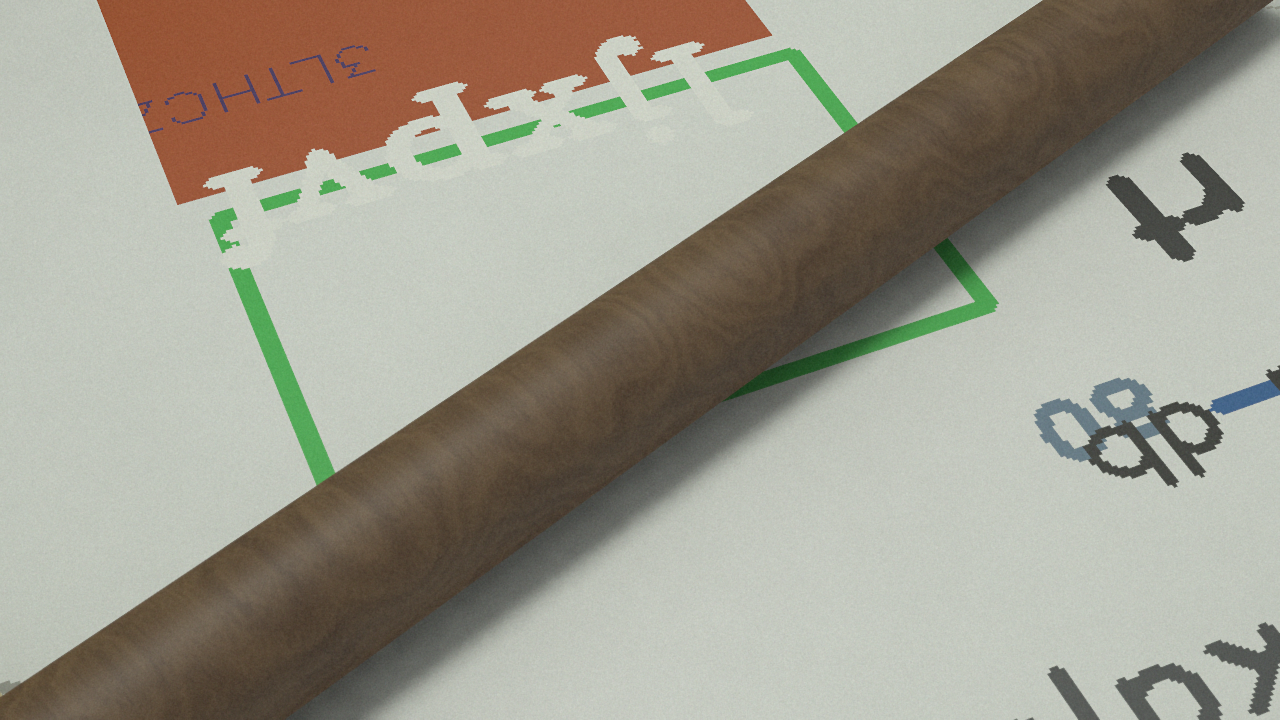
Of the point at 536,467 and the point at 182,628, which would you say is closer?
the point at 182,628

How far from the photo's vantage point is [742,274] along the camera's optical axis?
0.320 meters

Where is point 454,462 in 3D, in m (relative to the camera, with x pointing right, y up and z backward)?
(-0.026, -0.015, -0.294)

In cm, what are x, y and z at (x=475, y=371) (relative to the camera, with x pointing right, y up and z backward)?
(-2.7, -0.2, -34.1)

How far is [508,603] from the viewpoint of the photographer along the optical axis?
0.307 m

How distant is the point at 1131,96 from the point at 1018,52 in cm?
2.7

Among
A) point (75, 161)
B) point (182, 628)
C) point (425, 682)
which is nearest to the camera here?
point (182, 628)

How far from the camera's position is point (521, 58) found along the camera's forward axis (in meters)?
0.399

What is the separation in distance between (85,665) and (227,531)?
51mm

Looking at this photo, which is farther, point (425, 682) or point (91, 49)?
point (91, 49)

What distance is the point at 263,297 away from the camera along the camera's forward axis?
1.164 ft

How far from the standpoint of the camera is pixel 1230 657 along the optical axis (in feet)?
0.970

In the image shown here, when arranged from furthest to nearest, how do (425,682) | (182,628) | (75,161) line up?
(75,161) > (425,682) > (182,628)

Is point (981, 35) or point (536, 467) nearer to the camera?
point (536, 467)

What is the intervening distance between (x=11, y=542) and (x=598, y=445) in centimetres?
9.3

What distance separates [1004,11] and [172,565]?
0.196 meters

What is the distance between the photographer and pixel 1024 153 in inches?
13.79

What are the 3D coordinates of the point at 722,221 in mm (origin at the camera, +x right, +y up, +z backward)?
(13, 22, -329)

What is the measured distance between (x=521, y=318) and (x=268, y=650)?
91 mm

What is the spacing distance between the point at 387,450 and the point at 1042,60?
0.136 metres

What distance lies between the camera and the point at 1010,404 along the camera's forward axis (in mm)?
331

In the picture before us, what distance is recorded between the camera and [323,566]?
0.925 feet

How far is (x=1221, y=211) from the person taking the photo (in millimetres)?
362
